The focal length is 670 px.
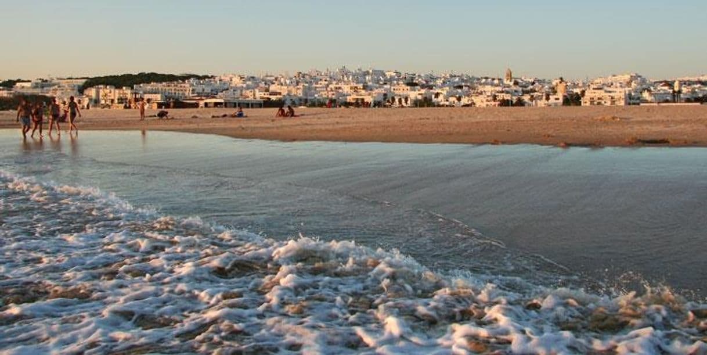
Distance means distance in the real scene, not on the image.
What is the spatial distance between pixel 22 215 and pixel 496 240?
17.2 ft

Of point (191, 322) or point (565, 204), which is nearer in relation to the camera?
point (191, 322)

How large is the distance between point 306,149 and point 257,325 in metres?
12.6

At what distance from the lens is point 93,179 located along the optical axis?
11.0 meters

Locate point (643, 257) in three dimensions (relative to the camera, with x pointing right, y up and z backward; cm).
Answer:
(220, -61, -508)

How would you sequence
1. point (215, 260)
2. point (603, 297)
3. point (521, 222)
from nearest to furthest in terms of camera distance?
1. point (603, 297)
2. point (215, 260)
3. point (521, 222)

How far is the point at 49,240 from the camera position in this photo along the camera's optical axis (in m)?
6.15

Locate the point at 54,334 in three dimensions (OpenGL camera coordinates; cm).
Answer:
(-165, -87, -369)

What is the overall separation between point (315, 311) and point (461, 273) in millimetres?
1221

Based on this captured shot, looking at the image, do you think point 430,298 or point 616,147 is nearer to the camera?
point 430,298

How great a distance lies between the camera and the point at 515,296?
4.20 meters

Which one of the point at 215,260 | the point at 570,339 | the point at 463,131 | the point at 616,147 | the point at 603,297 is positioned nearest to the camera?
the point at 570,339

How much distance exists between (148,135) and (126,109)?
56.1 metres

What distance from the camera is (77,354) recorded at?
342cm

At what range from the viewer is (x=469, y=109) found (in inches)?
1783

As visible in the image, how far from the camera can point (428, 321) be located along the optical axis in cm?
383

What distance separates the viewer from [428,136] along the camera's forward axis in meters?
19.5

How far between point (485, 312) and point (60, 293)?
2789 millimetres

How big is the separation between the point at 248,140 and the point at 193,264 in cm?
1563

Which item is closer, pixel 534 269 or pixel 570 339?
pixel 570 339

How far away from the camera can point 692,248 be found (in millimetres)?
5309

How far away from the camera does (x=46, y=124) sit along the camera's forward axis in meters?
37.3

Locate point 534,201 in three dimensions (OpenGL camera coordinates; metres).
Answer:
(2.08, -0.27, -7.72)
